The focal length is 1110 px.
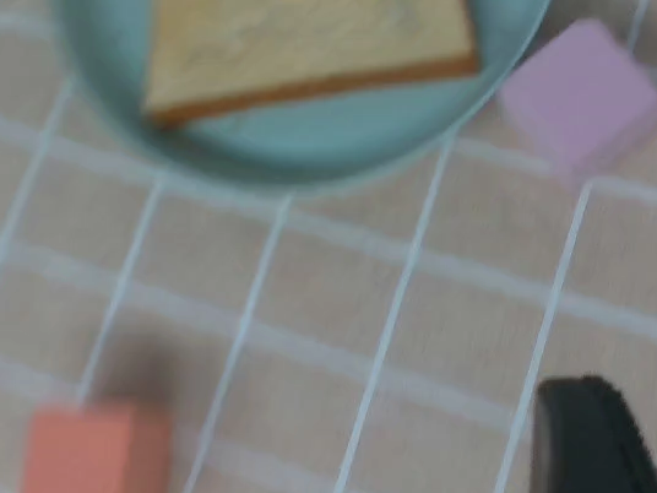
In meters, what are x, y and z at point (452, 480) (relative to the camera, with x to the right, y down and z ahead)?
(0.039, 0.074, 0.355)

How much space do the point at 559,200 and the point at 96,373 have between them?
17.0 centimetres

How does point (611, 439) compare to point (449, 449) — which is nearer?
point (611, 439)

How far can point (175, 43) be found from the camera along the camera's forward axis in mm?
365

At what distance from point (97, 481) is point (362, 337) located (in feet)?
0.315

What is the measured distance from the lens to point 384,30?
0.350m

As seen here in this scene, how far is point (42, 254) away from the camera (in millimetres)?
406

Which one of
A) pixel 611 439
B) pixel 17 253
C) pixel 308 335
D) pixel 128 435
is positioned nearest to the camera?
pixel 611 439

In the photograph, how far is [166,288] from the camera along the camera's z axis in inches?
15.43

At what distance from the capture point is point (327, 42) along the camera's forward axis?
35.4 centimetres

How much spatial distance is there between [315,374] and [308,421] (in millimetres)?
15

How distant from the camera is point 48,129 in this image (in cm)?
41.7

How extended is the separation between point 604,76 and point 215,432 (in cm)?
17.2

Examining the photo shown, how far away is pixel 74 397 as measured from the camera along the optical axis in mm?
391

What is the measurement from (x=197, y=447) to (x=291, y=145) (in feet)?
0.355

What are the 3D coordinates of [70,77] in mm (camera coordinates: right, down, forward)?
(-98, -64, 419)

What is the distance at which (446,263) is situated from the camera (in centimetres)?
37.1

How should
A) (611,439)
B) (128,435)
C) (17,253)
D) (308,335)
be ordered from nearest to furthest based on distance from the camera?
(611,439), (128,435), (308,335), (17,253)

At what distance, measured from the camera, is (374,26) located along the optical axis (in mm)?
351

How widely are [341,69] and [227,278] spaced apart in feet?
0.281

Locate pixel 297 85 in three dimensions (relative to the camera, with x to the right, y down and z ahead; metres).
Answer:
(-0.010, -0.053, 0.364)

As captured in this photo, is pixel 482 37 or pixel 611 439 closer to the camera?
pixel 611 439

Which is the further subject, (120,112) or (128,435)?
(120,112)
